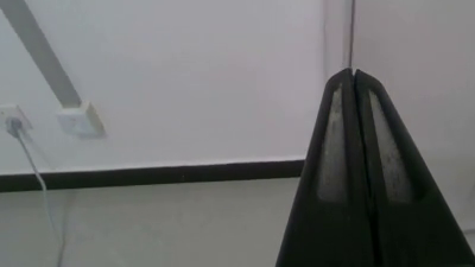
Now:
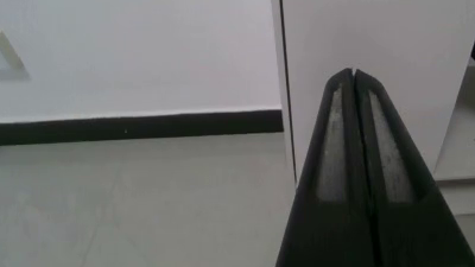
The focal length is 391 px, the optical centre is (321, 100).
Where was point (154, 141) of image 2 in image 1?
[209, 185]
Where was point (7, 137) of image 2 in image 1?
[83, 182]
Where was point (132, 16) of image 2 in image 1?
[202, 91]
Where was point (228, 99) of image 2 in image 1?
[275, 151]
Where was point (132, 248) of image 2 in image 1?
out of view
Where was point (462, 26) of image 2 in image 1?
out of view
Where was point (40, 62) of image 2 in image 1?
[120, 125]
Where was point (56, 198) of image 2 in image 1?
[131, 238]
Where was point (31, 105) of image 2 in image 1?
[107, 157]
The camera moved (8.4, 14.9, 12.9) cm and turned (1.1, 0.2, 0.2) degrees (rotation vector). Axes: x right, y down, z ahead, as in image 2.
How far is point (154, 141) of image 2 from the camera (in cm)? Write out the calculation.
Same point in image 1: (209, 185)
Lens distortion: small
Corrected for the turn = (209, 185) rotated by (-1.1, -0.2, -0.2) degrees = (207, 193)
Disparity in x = 207 - 154 = 53 px
Pixels from centre = 207 - 321 = -114 px
Depth = (focal length × move right - pixels from centre × move ahead) / disparity = (391 × 8.4 - (-114) × 12.9) / 53 = (3284.4 - (-1470.6)) / 53 = 4755 / 53 = 89.7 cm
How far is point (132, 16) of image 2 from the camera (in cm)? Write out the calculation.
Same point in image 1: (202, 91)
Lens distortion: small
Corrected for the turn = (202, 91) rotated by (-1.1, -0.2, -0.2) degrees = (201, 99)
Disparity in y = 99 - 16 = 83 px
Pixels from centre = 99 - 100 = -1 px
Depth = (focal length × move down - pixels from centre × move ahead) / disparity = (391 × 14.9 - (-1) × 12.9) / 83 = (5825.9 - (-12.9)) / 83 = 5838.8 / 83 = 70.3 cm
